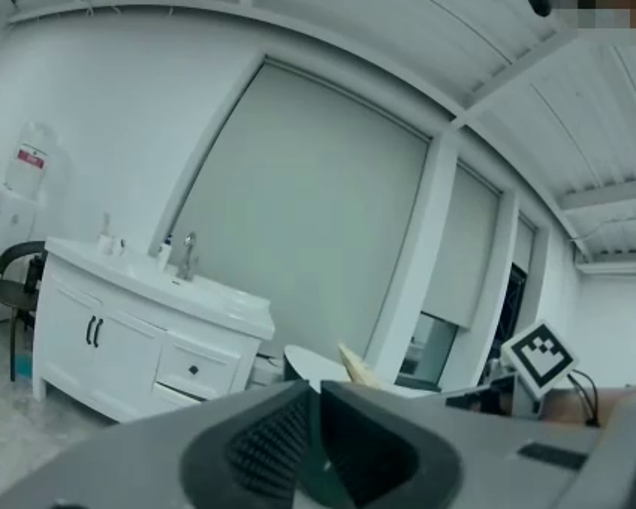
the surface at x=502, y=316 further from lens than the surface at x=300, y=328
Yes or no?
Yes
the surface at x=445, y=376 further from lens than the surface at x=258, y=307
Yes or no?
Yes
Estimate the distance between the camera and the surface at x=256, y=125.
Roughly 149 cm.
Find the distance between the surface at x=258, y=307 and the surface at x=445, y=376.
Approximately 195 cm.
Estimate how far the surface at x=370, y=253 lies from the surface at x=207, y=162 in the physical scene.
Roughly 131 cm in a straight line.
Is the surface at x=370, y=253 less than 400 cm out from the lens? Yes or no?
Yes
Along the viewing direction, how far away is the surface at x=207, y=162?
It's 139 cm away.
